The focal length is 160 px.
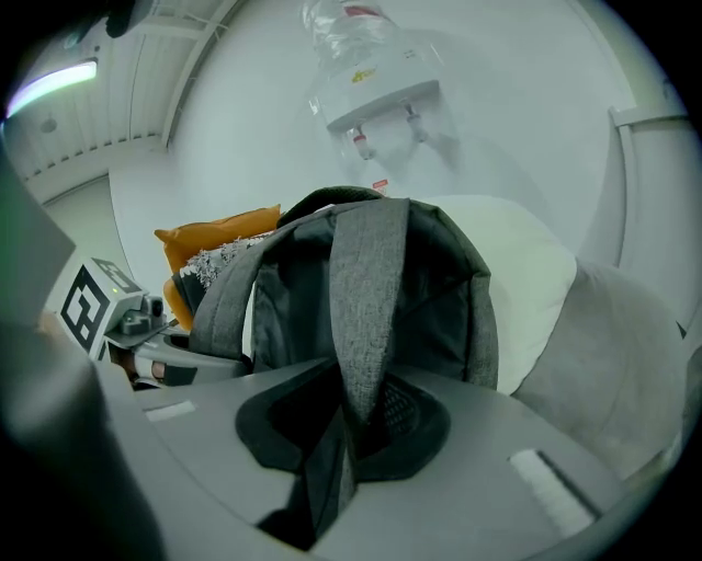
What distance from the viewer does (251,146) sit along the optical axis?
2.538 ft

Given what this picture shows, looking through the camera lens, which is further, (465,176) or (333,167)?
(333,167)

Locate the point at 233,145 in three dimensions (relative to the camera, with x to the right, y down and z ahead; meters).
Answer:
(-0.818, -0.935, 0.835)

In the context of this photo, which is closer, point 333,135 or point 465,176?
point 465,176

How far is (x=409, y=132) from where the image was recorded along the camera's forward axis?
24.3 centimetres

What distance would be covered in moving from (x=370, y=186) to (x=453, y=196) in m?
0.20

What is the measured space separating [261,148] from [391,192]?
3.051ft

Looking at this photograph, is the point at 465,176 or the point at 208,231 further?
the point at 208,231

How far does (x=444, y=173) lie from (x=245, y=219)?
684 millimetres

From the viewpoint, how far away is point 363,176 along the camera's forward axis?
0.34 meters

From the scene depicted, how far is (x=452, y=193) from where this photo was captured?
26.8 cm

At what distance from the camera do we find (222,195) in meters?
1.12

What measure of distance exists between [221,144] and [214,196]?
0.49m

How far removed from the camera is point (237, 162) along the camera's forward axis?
885mm

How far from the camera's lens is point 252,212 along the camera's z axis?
626mm

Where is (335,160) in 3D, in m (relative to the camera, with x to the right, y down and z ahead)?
(-0.032, -0.265, 0.329)

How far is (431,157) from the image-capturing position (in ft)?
0.84

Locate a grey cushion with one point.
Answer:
[614,340]
